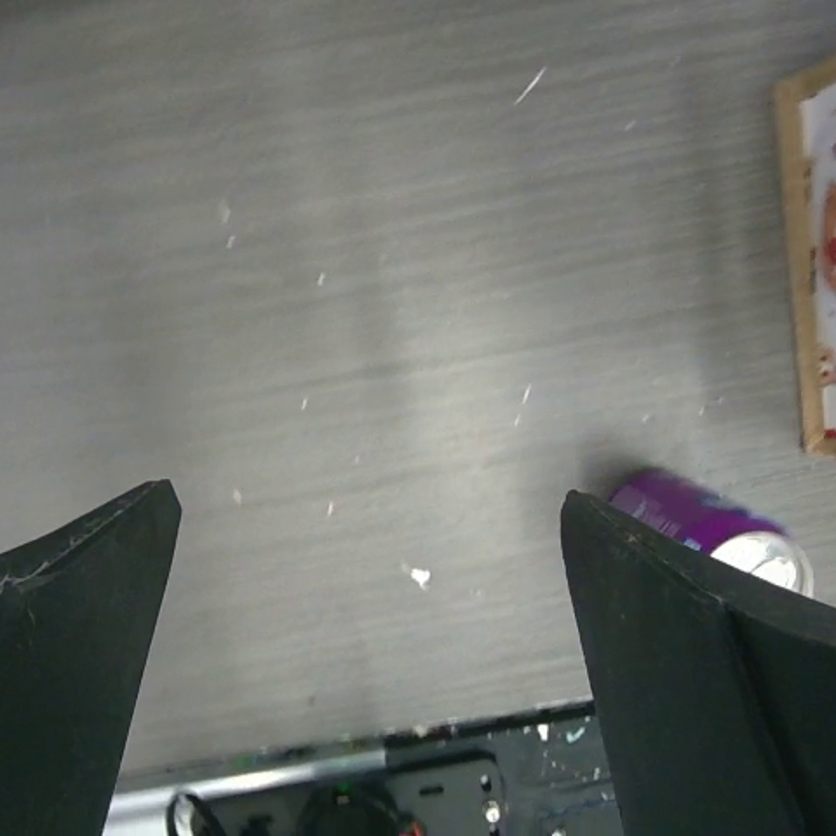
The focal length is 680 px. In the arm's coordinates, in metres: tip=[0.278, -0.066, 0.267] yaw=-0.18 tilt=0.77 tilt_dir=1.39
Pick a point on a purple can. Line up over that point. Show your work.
Purple can: pixel (706, 523)
Going straight down, the gripper lands at: (371, 403)
Error right in the image ≈ 0.156 m
Error up in the image ≈ -0.046 m
Image right, in the arm's axes = (cos(yaw), sin(yaw)) = (cos(-0.18), sin(-0.18)) = (0.984, -0.179)
Image up, in the arm's axes = (-sin(yaw), cos(yaw)) = (0.179, 0.984)
Move = error right × image right + error up × image up = 0.156 × (0.984, -0.179) + (-0.046) × (0.179, 0.984) = (0.145, -0.073) m
New position = tip + move = (0.278, -0.066) + (0.145, -0.073) = (0.423, -0.139) m
Distance to move = √(0.145² + (-0.073)²) = 0.162 m
Lined up already (within 0.02 m)? 0.162 ≥ 0.02, so no
